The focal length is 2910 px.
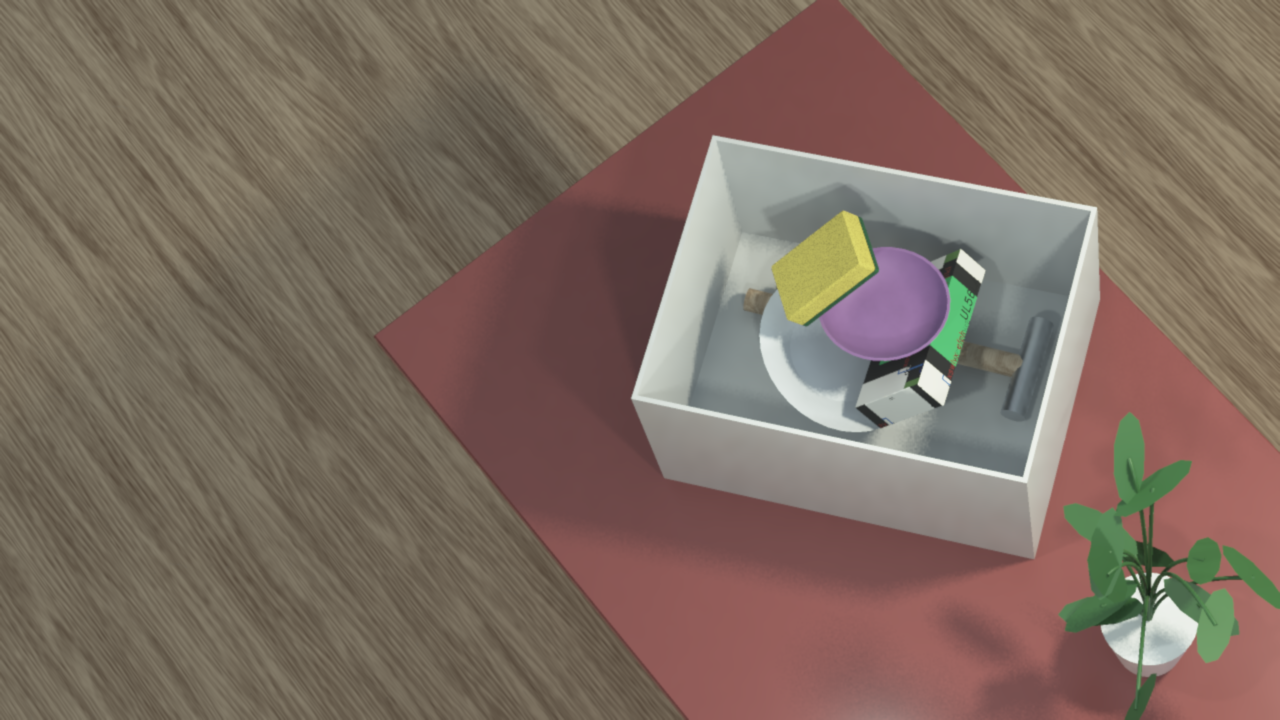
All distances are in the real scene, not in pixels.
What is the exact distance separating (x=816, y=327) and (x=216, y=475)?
48.32 inches

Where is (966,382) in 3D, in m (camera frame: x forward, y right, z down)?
(3.076, 0.345, 0.024)

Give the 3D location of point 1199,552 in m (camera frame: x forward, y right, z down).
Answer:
(2.675, 0.514, 0.177)

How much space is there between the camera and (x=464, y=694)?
381.2 cm

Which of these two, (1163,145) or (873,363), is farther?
(1163,145)

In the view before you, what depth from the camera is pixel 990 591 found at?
9.789 feet

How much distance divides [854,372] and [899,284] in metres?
0.109

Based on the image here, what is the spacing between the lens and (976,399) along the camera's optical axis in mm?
3066

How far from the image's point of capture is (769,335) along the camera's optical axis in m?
3.017

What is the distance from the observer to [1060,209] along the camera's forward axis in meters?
2.910

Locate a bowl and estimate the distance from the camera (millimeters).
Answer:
(891, 309), 2995 millimeters

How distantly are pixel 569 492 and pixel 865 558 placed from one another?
32.6 cm

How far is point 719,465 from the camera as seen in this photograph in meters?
3.001

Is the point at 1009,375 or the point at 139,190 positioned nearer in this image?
the point at 1009,375

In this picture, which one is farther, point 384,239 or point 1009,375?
point 384,239

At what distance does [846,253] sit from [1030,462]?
0.294 metres

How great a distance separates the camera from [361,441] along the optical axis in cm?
398.0

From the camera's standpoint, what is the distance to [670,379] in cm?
300.9
